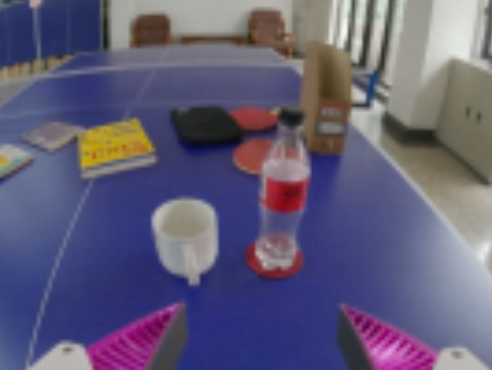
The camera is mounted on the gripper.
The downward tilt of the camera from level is 32°.
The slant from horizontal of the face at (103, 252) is 0°.
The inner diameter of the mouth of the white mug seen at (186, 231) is 3.3 inches.
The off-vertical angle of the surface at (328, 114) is 2°.
